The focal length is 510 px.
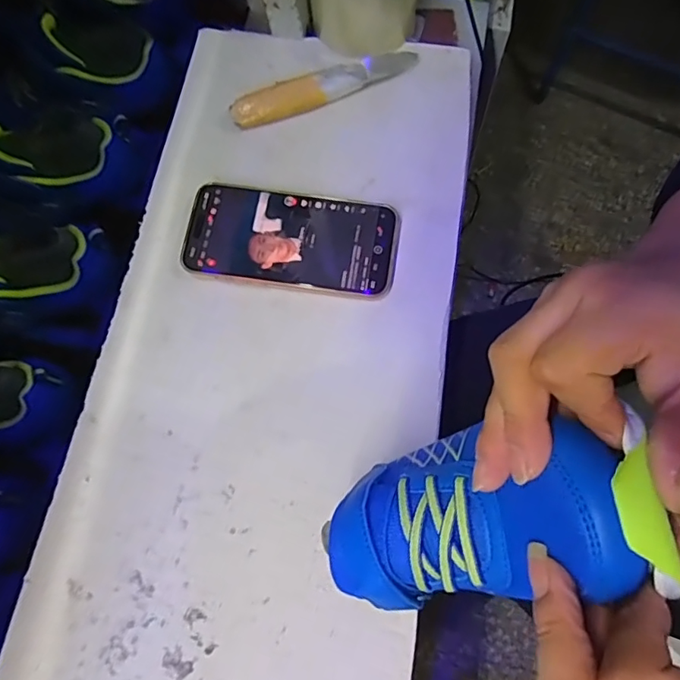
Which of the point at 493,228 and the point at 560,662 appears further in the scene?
the point at 493,228

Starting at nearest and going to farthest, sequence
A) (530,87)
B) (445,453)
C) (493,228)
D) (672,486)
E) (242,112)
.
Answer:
(672,486), (445,453), (242,112), (493,228), (530,87)

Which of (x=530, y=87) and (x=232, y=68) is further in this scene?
(x=530, y=87)

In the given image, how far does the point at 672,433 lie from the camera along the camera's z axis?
0.572 ft

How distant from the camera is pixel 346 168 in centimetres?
42.6

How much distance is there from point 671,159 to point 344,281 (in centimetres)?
153.3

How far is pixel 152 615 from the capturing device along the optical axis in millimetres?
371

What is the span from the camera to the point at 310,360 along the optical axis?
1.318ft

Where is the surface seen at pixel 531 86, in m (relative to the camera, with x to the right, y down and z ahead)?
(0.570, -0.753, 1.450)

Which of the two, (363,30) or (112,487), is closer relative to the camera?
(112,487)

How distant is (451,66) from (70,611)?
527mm

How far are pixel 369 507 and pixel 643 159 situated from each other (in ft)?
5.12

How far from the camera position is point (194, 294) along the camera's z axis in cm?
41.3

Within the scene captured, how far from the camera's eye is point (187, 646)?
14.38 inches

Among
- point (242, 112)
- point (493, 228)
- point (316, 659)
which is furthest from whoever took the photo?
point (493, 228)

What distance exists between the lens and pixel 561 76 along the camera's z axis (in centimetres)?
149.4

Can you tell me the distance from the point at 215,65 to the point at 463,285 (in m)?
0.87

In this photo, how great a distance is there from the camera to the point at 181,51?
547 mm

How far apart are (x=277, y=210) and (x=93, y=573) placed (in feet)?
0.96

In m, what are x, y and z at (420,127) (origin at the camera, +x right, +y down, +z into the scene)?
(0.072, -0.187, 0.437)

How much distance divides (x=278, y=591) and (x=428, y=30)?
0.49 m

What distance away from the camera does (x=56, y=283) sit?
1.475 feet

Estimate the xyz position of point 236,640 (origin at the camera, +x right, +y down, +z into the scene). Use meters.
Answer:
(-0.068, 0.200, 0.362)
